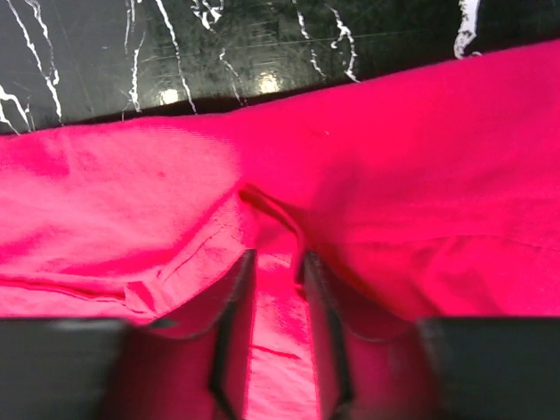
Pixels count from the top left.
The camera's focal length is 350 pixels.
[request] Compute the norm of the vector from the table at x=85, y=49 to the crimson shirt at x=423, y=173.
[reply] That's roughly 0.152 m.
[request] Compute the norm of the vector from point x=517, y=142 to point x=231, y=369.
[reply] That's roughly 0.108 m.
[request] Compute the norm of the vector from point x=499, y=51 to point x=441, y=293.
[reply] That's roughly 0.092 m.
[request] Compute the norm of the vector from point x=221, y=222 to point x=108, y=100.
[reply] That's roughly 0.078 m.
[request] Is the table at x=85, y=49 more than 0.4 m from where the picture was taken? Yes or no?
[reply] No
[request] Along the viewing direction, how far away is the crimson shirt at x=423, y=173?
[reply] Roughly 0.122 m from the viewpoint.
